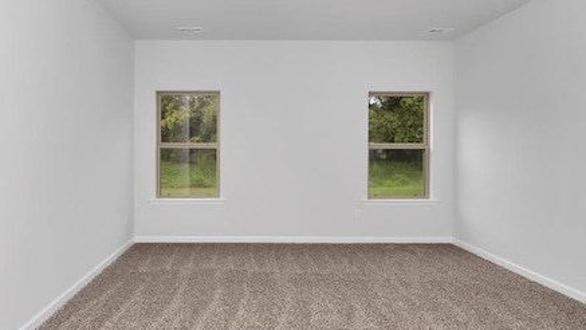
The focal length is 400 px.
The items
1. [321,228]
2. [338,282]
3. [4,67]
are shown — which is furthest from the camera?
[321,228]

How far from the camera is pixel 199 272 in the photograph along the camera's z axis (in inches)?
146

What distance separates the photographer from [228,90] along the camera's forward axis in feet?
16.2

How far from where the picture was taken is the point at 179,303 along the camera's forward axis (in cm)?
296

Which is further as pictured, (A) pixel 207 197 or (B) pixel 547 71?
(A) pixel 207 197

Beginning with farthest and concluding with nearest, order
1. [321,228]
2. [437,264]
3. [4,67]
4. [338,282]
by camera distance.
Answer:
[321,228] > [437,264] > [338,282] > [4,67]

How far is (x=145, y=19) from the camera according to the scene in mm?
3950

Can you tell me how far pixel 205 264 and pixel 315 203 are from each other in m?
1.70

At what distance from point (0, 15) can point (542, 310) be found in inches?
161

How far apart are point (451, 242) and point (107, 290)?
4.11 meters

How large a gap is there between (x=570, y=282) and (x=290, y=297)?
228 cm

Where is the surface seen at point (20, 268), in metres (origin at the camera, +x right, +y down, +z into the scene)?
(-1.65, 0.63, 2.25)

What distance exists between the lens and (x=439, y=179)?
17.5 feet

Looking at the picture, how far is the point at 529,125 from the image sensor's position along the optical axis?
13.1 ft

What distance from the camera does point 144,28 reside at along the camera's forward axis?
4282 millimetres

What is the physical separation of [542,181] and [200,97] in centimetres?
375

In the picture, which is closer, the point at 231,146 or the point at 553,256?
the point at 553,256

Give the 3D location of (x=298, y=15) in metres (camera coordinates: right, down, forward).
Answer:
(0.04, -1.51, 4.00)

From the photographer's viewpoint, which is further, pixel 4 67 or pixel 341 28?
pixel 341 28

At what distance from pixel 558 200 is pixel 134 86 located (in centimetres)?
453

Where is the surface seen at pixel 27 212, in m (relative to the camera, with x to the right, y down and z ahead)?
(-1.66, 0.30, 2.31)

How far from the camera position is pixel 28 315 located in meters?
2.36

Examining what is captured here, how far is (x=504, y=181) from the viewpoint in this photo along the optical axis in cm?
436
